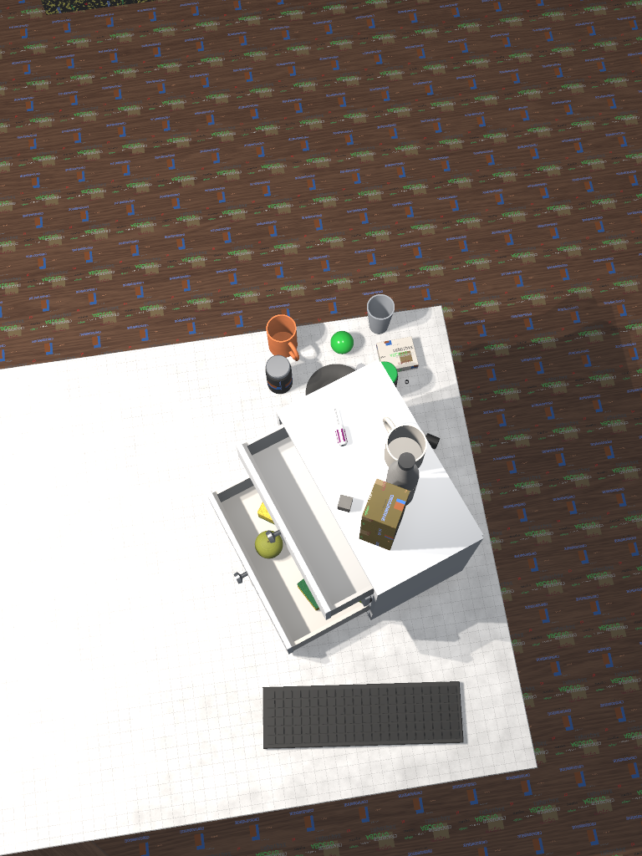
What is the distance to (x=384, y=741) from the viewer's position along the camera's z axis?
7.452ft

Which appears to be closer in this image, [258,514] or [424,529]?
[424,529]

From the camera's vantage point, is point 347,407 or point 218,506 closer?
point 347,407

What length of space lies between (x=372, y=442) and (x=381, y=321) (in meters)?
0.459

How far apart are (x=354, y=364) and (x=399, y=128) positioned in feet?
4.614

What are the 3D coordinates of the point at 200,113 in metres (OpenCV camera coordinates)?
(-0.422, -1.099, 3.662)

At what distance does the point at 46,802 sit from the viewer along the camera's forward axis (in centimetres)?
225.1

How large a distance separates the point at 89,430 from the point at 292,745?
875 millimetres

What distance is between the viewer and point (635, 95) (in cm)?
367.2

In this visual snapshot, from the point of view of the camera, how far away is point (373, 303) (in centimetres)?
251.9

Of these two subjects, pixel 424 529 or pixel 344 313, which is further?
pixel 344 313

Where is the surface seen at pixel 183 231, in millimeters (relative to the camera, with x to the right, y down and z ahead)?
(-461, -658, 3518)

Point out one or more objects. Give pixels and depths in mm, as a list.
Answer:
- bottle (404, 474): 1911 mm

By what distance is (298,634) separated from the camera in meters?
2.343

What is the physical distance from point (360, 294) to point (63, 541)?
1429 mm

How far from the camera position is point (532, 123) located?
3640mm

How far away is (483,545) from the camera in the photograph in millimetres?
2418

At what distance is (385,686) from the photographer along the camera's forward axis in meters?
2.307
